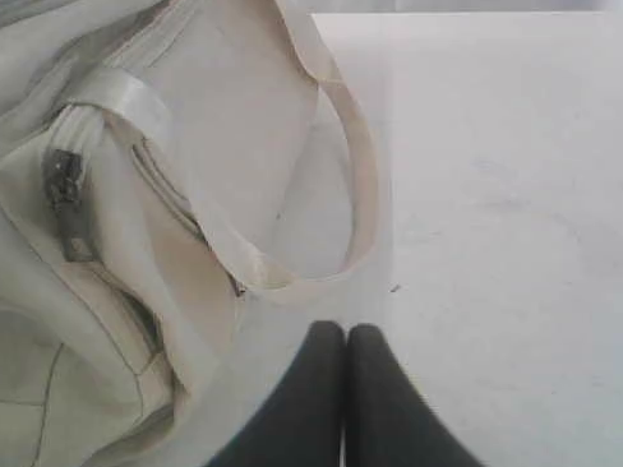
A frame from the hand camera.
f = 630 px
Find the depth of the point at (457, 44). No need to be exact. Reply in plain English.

Along the camera's viewing axis, the point at (457, 44) is 62 cm out.

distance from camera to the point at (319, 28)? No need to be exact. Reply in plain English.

In this image, the depth of the point at (319, 28) is roughly 67 cm.

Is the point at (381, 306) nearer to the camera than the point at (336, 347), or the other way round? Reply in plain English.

Of the point at (336, 347) and the point at (381, 306), the lower depth value goes to the point at (336, 347).

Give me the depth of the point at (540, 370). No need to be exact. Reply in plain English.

The point at (540, 370) appears at a camera distance of 30 cm.

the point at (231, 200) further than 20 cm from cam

yes

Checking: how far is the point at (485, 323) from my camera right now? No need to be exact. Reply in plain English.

The camera sees the point at (485, 323) at a depth of 33 cm.

